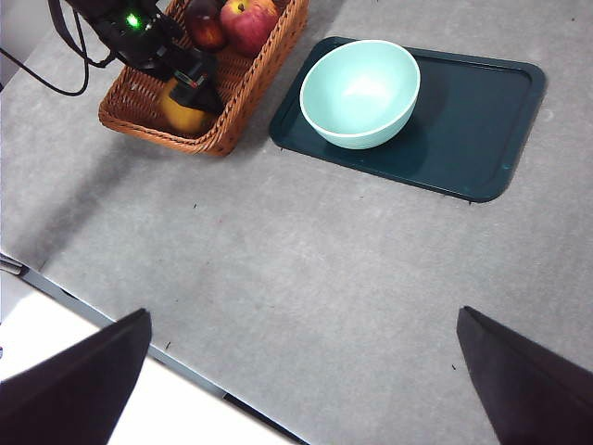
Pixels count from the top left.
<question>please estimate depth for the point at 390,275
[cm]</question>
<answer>39.1</answer>
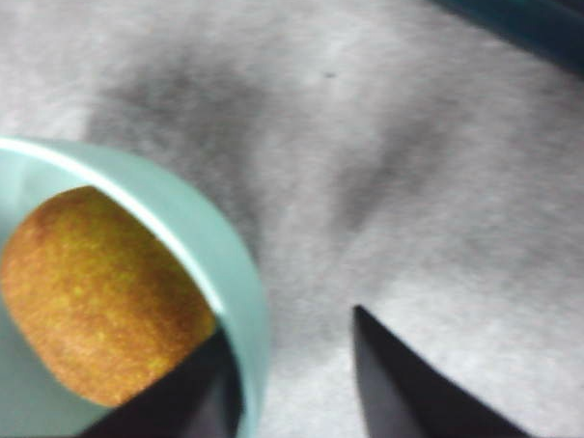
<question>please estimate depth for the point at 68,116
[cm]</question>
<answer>15.8</answer>
